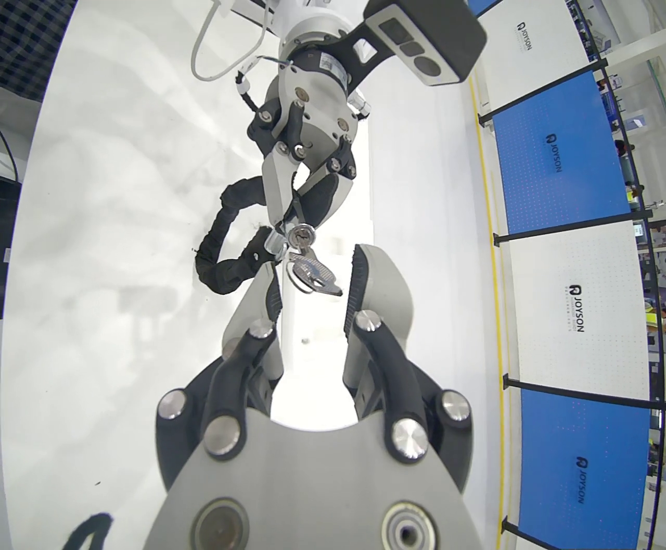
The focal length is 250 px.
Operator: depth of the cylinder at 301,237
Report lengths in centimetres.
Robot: I'd say 17 centimetres.
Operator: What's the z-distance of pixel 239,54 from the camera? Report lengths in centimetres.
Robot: 46 centimetres from the camera.
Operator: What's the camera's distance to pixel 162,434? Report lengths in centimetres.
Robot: It's 6 centimetres away.
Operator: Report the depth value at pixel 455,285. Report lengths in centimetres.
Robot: The camera is 206 centimetres from pixel 455,285.
